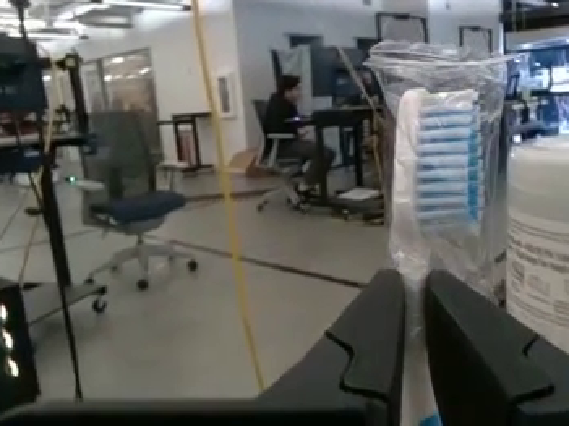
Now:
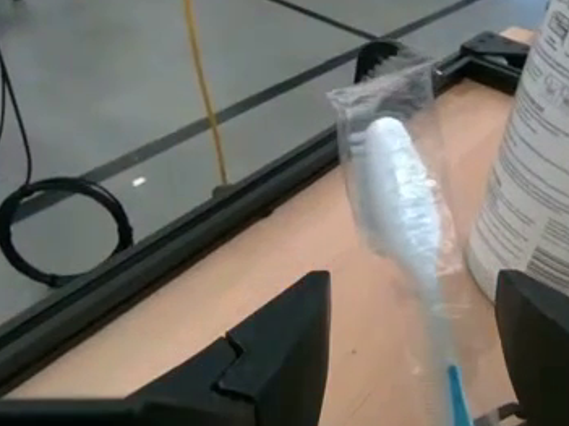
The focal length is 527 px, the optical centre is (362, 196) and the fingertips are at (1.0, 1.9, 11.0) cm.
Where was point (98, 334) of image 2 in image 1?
out of view
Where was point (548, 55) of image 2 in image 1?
[516, 297]
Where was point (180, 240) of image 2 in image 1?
out of view
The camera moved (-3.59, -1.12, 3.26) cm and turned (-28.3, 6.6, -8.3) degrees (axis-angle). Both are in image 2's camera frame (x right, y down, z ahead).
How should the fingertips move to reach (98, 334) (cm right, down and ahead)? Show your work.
Same point in image 1: out of view, so can't triangulate
Depth by eye ~ 25.2 cm
Right of the camera ~ -12.8 cm
Down from the camera ~ 6.7 cm
Offset = (right, down, depth) - fingertips = (-12.8, 6.7, 25.2) - (1.0, 1.9, 11.0) = (-13.8, 4.8, 14.2) cm
Between the fingers? no
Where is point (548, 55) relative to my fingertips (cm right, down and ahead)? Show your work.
Same point in image 1: (516, 297)
Lens distortion: small
With the camera's turn undone = (516, 297) rotated by (28.3, -6.6, 8.3) degrees = (457, 49)
Parallax in x = 457 - 548 = -91 px
Pixels from centre = 457 - 362 = 95 px
Depth = (focal length * move right - pixels from centre * move ahead) / parallax = (527 * (-3.59) - 95 * 3.26) / (-91) = (-1891.93 - 309.7) / (-91) = -2201.63 / (-91) = 24.2 cm
Right of the camera = (x - centre x) * depth / focal length = (548 - 362) * 24.2 / 527 = 8.5 cm
Down from the camera = (y - centre y) * depth / focal length = (55 - 196) * 24.2 / 527 = -6.5 cm
Offset = (right, down, depth) - fingertips = (8.5, -6.5, 24.2) - (1.0, 1.9, 11.0) = (7.5, -8.4, 13.2) cm
Between the fingers? no
